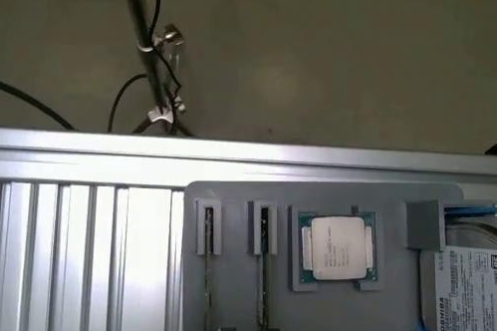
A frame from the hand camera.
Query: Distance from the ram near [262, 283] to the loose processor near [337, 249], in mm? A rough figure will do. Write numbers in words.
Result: fifty-five millimetres
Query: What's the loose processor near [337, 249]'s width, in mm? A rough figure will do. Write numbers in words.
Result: fifty millimetres
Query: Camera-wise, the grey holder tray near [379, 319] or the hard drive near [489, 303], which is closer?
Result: the hard drive
